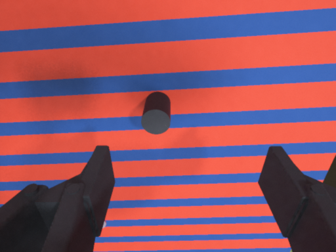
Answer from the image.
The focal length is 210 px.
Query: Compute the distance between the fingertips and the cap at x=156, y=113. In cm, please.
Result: ~4.2 cm
